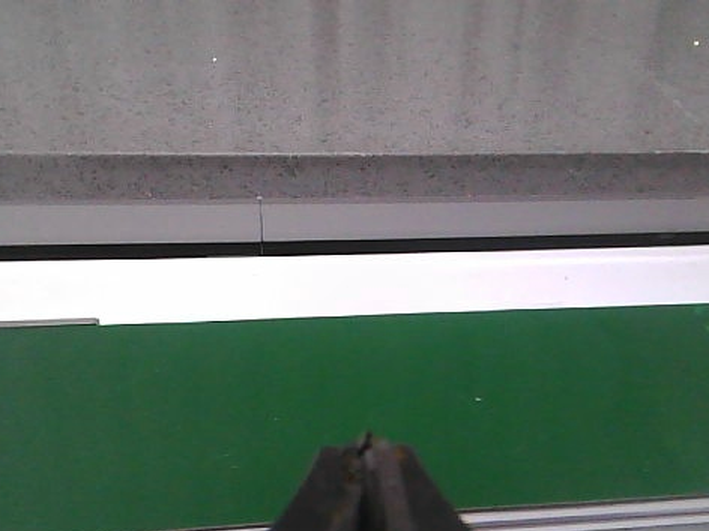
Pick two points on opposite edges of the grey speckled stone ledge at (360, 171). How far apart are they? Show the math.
Real size ~ 3.3 cm
Edge pixels: (360, 157), (360, 197)
Size in the image = 197 - 157 = 40 px
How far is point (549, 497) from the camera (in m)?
0.358
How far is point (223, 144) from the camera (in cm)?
56.2
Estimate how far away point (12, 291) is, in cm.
56.5
